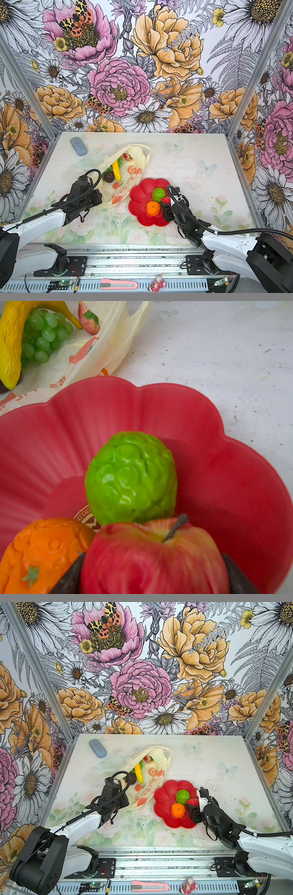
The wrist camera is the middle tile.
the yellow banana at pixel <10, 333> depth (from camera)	11 inches
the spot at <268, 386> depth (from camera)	9 inches
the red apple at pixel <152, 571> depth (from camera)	3 inches
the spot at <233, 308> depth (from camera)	13 inches
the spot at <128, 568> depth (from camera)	3 inches
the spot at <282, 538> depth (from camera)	4 inches
